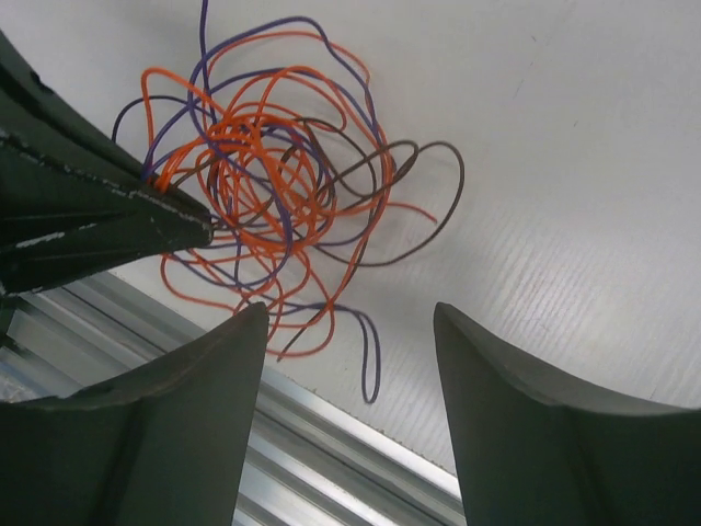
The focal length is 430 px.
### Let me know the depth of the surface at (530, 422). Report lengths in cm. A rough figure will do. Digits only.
7

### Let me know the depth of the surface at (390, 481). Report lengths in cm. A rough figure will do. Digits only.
24

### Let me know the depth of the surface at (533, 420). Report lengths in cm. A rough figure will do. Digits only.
7

